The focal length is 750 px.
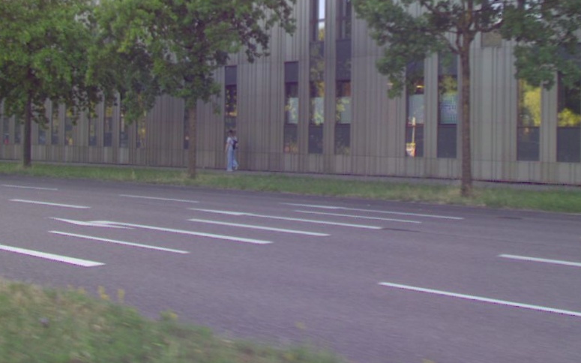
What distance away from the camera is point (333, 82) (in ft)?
95.4

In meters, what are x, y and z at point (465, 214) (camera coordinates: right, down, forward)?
(3.77, 0.67, 16.23)

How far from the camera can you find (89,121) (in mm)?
39109

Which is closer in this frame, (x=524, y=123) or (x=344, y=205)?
(x=344, y=205)

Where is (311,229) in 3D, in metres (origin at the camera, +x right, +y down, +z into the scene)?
(0.34, 0.75, 12.32)

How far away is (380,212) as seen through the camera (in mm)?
16027

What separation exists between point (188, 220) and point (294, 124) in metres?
17.9

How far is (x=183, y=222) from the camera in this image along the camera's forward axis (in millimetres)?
12976

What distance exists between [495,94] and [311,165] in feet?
26.6

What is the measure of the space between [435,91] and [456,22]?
8261 millimetres

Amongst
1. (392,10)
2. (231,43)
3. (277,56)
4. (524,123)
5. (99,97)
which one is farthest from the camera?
(99,97)

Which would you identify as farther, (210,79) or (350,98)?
(350,98)

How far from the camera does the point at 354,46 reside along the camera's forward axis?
28.3m

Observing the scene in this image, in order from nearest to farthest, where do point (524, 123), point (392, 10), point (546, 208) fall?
point (546, 208)
point (392, 10)
point (524, 123)

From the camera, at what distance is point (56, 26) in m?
28.0

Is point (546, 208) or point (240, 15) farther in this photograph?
point (240, 15)

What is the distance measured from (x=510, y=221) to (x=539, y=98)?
10.7 m

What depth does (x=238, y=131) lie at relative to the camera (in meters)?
32.4

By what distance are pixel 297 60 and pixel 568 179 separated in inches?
460

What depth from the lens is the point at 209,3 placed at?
2223cm

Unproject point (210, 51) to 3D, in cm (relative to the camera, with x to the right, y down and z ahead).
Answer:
(-270, -426, 2487)

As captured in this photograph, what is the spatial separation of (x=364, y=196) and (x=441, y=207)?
2.31 metres

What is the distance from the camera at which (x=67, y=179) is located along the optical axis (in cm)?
2624
